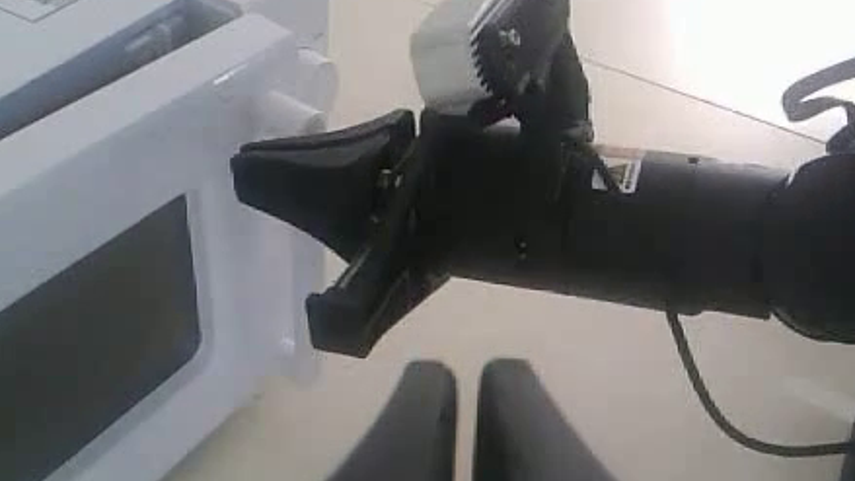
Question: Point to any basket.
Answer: basket not visible

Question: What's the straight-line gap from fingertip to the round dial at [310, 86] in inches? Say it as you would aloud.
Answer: sixteen inches

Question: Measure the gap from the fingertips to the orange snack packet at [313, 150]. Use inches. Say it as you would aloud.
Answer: not in frame

